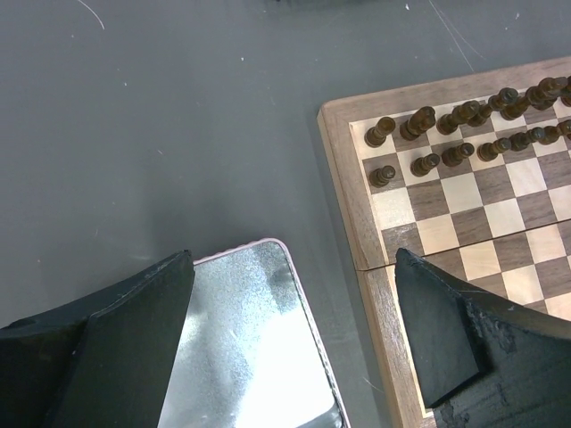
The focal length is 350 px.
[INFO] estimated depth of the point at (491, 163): 0.295 meters.
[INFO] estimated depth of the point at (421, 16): 0.334 meters.
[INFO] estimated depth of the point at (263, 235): 0.297 meters.
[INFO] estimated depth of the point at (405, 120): 0.293 meters.
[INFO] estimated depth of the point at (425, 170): 0.276 meters.
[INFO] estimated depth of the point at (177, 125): 0.302 meters.
